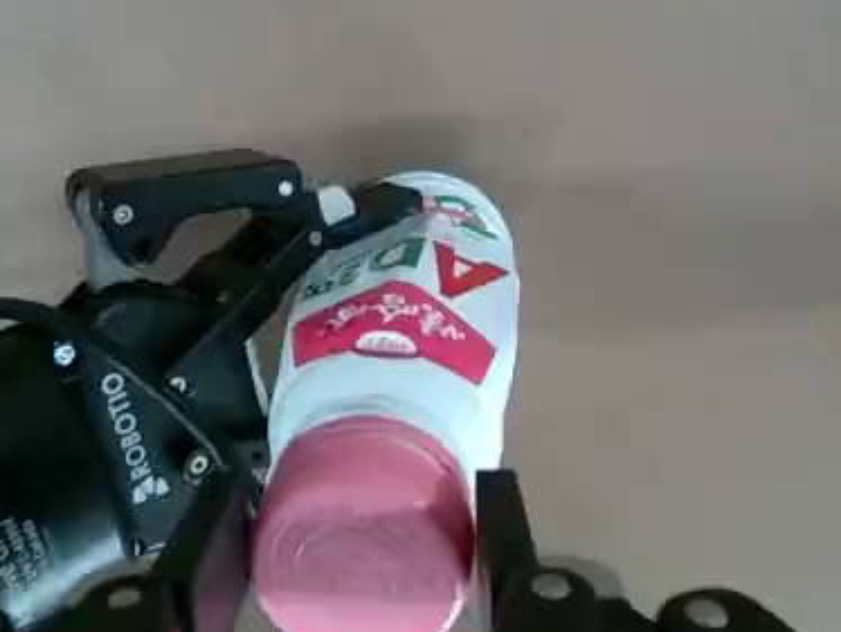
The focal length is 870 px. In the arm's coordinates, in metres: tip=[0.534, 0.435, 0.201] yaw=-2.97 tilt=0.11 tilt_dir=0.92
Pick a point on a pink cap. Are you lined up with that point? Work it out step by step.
Pink cap: pixel (365, 545)
Spot straight below the gripper: (369, 504)
Error right in the picture: about 0.000 m
Error up in the picture: about -0.003 m
Picture right, in the arm's axes = (cos(yaw), sin(yaw)) = (cos(-2.97), sin(-2.97)) = (-0.985, -0.171)
Picture up, in the arm's axes = (-sin(yaw), cos(yaw)) = (0.171, -0.985)
Move = error right * picture right + error up * picture up = 0.000 * (-0.985, -0.171) + (-0.003) * (0.171, -0.985) = (-0.001, 0.003) m
New position = tip + move = (0.534, 0.435) + (-0.001, 0.003) = (0.533, 0.438) m
Length of the move = sqrt((-0.001)^2 + 0.003^2) = 0.003 m
Lined up (within 0.02 m)? 0.003 < 0.02, so yes
